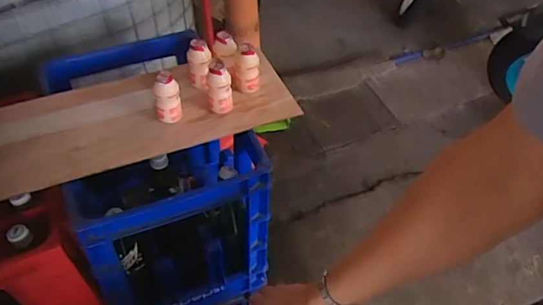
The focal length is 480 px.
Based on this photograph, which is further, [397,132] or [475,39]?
[475,39]

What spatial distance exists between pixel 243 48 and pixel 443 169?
456mm

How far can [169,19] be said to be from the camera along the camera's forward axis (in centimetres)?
117.9

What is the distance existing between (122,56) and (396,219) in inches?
26.04

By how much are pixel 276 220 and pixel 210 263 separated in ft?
2.41

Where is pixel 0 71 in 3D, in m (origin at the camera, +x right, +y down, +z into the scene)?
(-0.541, -0.162, 0.972)

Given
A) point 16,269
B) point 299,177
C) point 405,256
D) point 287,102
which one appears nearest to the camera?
point 405,256

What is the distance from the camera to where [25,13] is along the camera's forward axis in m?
0.95

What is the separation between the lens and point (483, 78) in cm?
199.6

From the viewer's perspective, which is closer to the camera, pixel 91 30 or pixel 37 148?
pixel 37 148

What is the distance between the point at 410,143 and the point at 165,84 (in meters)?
1.18

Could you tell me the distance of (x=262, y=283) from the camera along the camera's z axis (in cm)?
100.1

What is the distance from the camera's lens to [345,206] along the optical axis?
1537 mm

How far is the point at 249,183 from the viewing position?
74.5 centimetres

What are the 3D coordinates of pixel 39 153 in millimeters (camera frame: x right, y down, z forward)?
(-345, 1, 724)

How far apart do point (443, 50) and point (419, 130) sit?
0.55m

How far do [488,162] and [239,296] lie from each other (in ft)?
2.34

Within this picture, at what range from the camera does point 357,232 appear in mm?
1513

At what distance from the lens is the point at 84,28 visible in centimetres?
103.5

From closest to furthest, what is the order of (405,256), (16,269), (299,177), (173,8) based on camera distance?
1. (405,256)
2. (16,269)
3. (173,8)
4. (299,177)

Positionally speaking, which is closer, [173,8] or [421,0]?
[173,8]

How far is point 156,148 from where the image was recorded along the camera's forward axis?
29.18 inches

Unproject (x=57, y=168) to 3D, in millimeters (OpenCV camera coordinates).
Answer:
(-311, 23, 705)
